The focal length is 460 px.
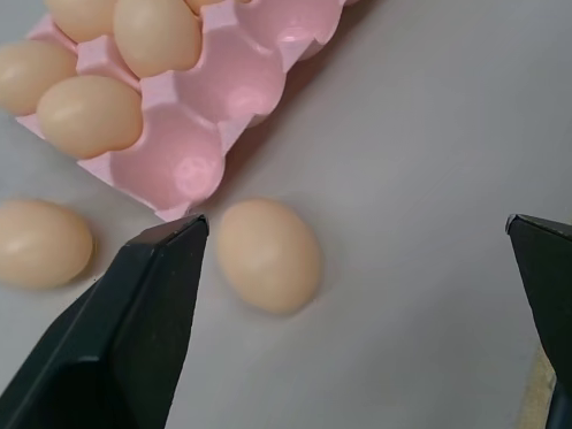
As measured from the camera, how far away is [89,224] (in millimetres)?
222

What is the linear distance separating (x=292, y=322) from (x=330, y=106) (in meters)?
0.107

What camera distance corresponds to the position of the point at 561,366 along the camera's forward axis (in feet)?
0.262

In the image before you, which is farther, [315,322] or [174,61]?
[174,61]

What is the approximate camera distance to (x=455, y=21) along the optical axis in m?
0.232

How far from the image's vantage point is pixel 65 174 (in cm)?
23.5

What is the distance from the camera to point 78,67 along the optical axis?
0.721 ft

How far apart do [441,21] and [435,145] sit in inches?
3.00

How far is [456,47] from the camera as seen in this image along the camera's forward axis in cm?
22.6

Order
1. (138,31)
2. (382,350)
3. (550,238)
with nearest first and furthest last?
1. (550,238)
2. (382,350)
3. (138,31)

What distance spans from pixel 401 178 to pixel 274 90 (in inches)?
2.79

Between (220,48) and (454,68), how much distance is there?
0.116m

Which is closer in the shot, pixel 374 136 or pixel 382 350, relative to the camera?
pixel 382 350

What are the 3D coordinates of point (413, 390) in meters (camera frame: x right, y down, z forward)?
(0.049, 0.068, 0.171)

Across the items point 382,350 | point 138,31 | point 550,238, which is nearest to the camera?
point 550,238

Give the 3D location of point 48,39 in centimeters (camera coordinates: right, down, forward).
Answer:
(-11.9, -8.8, 23.4)

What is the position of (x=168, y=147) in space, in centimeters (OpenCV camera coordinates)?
(-5.4, -3.1, 21.4)

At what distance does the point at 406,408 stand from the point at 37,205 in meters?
0.171

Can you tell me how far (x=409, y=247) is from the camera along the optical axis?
0.192 meters

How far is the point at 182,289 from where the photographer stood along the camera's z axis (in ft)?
0.279

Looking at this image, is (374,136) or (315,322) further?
(374,136)

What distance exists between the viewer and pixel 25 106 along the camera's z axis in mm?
217

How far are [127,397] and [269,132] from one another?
17.6 cm
